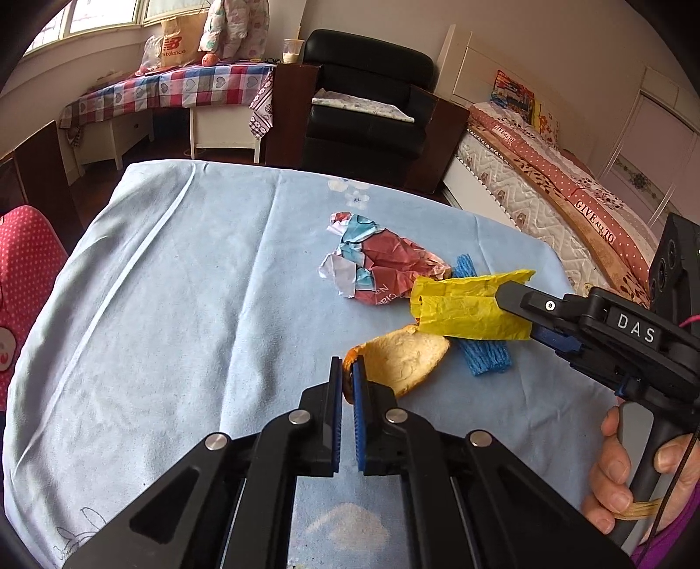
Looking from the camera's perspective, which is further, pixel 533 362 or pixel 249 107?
pixel 249 107

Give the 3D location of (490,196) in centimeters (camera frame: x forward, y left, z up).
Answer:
(95.8, -59.0, 42.1)

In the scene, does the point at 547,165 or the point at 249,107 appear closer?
the point at 547,165

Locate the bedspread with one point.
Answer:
(595, 221)

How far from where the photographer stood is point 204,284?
0.156m

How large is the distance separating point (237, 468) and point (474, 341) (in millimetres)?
153

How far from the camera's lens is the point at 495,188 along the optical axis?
92.2 cm

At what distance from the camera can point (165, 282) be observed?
14.8 centimetres

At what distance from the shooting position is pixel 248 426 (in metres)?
0.113

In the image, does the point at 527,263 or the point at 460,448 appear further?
the point at 527,263

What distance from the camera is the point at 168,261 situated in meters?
0.158

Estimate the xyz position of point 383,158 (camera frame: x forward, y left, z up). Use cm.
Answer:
(115.9, -16.6, 66.2)

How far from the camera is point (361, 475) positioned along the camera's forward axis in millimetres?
110

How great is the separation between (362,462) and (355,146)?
1.274 m

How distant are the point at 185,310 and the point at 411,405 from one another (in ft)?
0.471

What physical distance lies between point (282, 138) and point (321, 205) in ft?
3.582

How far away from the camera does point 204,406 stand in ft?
0.371

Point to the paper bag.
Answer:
(176, 42)

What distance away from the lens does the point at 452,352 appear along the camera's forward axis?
6.59 inches
